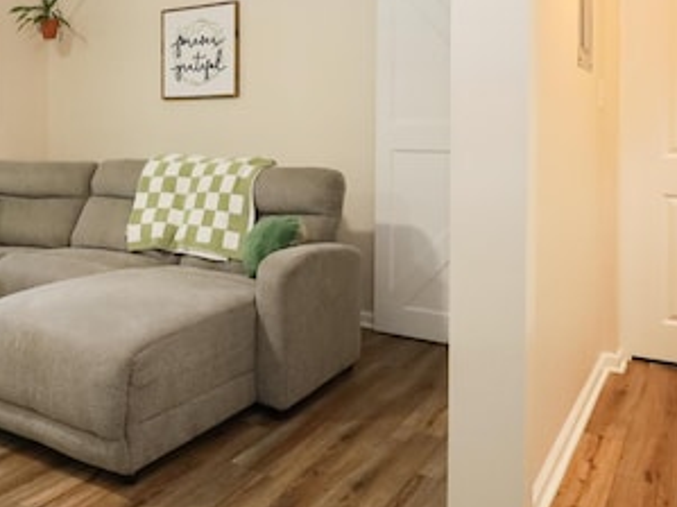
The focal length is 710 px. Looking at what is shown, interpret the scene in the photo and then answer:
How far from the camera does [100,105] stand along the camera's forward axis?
15.3 feet

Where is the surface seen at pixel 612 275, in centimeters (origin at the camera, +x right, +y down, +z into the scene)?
(117, 9, 340)

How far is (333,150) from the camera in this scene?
397cm

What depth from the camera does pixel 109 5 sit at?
4537 mm

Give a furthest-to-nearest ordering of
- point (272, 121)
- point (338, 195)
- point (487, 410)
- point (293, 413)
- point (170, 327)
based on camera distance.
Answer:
point (272, 121), point (338, 195), point (293, 413), point (170, 327), point (487, 410)

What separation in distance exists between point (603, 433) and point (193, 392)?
1.46 metres

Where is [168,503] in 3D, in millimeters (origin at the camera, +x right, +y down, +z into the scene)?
(-497, 719, 2018)

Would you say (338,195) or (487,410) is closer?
(487,410)

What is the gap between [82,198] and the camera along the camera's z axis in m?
4.03

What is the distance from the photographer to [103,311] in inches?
88.8

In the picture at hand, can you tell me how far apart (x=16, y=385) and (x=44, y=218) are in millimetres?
1977

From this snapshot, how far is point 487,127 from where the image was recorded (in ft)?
5.43

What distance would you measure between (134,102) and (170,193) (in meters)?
1.34

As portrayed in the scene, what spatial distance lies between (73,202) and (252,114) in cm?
119

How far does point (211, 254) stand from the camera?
3.31 metres

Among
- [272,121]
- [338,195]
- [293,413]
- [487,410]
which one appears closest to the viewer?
[487,410]

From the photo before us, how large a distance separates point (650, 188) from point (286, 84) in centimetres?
190

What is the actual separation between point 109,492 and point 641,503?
153 cm

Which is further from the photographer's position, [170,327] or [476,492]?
[170,327]

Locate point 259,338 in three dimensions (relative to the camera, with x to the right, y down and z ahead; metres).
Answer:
(-0.31, 0.31, 2.63)

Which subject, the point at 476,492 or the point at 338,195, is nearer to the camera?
the point at 476,492

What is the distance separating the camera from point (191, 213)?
3.41 metres

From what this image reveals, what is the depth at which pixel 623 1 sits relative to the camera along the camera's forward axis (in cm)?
335
